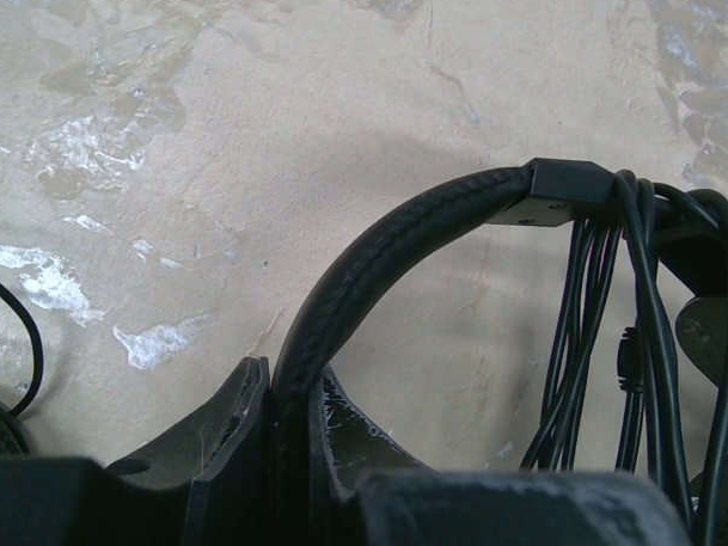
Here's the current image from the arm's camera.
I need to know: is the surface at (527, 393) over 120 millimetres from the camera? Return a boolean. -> True
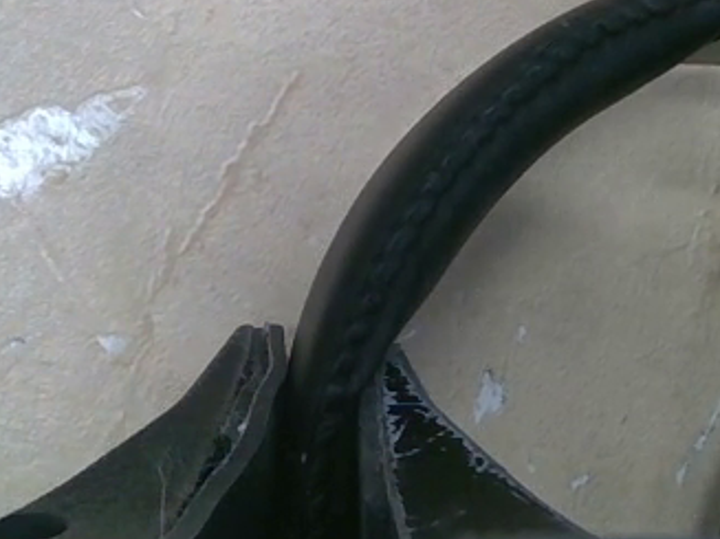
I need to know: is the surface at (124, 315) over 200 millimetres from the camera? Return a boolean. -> False
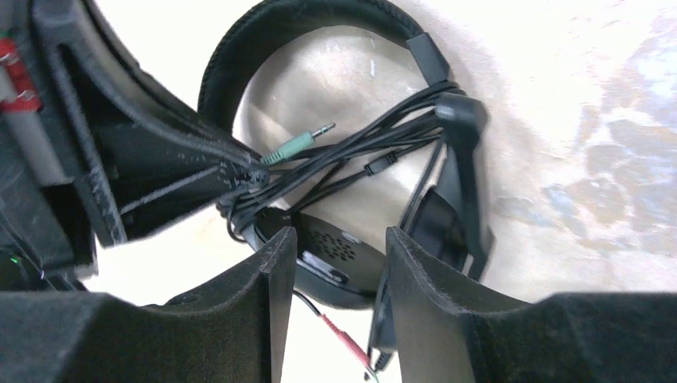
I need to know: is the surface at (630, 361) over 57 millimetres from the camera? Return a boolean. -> False
